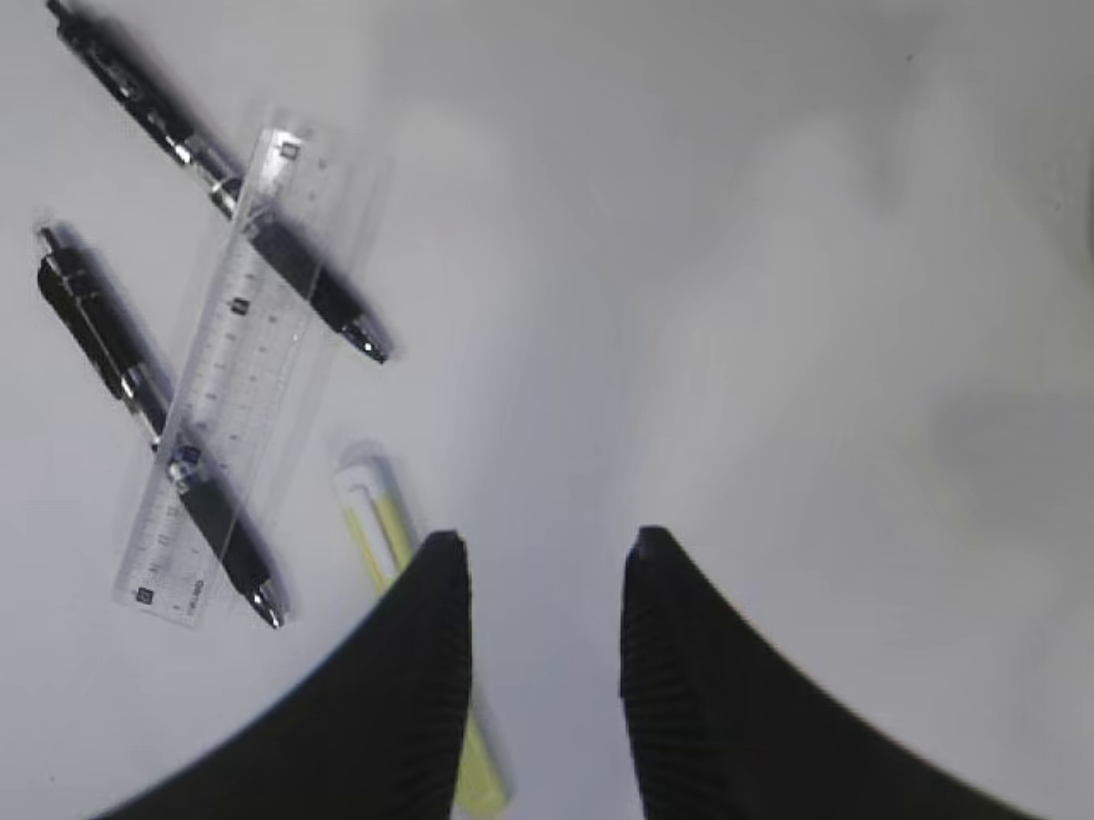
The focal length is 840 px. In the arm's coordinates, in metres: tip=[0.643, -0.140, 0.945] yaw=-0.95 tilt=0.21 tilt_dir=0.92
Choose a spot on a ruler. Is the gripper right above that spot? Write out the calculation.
Ruler: at (224, 378)
Where the gripper would land: (562, 352)
Gap right in the image ≈ -0.107 m
Gap up in the image ≈ -0.008 m
Image right, in the arm's axes = (cos(yaw), sin(yaw)) = (cos(-0.95), sin(-0.95)) = (0.582, -0.813)
Image up, in the arm's axes = (-sin(yaw), cos(yaw)) = (0.813, 0.582)
Move = gap right × image right + gap up × image up = -0.107 × (0.582, -0.813) + (-0.008) × (0.813, 0.582) = (-0.069, 0.082) m
Target = tip + move = (0.643, -0.140) + (-0.069, 0.082) = (0.574, -0.058) m
Length of the move = √((-0.069)² + 0.082²) = 0.107 m
Lined up (within 0.02 m)? 0.107 ≥ 0.02, so no
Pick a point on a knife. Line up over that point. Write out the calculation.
Knife: at (385, 521)
Where the gripper would land: (562, 352)
Gap right in the image ≈ -0.056 m
Gap up in the image ≈ -0.052 m
Image right, in the arm's axes = (cos(yaw), sin(yaw)) = (cos(-0.95), sin(-0.95)) = (0.582, -0.813)
Image up, in the arm's axes = (-sin(yaw), cos(yaw)) = (0.813, 0.582)
Move = gap right × image right + gap up × image up = -0.056 × (0.582, -0.813) + (-0.052) × (0.813, 0.582) = (-0.075, 0.015) m
Target = tip + move = (0.643, -0.140) + (-0.075, 0.015) = (0.568, -0.125) m
Length of the move = √((-0.075)² + 0.015²) = 0.076 m
Lined up before moving (within 0.02 m)? 0.076 ≥ 0.02, so no
